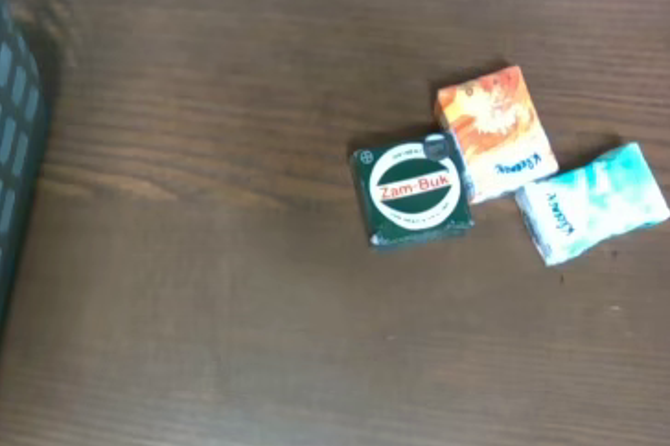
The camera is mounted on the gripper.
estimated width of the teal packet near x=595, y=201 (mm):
45
